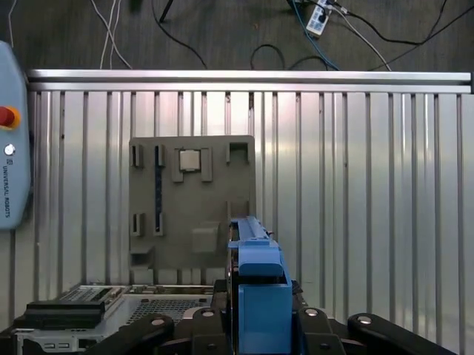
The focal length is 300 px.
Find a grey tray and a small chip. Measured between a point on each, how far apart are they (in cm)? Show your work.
Grey tray: at (192, 214), depth ≈ 48.4 cm
Small chip: at (189, 160), depth ≈ 47.8 cm
Offset in the image plane ≈ 8.9 cm
Depth offset = 48.4 − 47.8 = 0.6 cm
Total distance = √(offset in the image plane² + depth offset²) = √(8.9² + 0.6²) = 8.9 cm
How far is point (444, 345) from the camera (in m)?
0.497
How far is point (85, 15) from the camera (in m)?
1.354
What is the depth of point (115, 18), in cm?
135.5
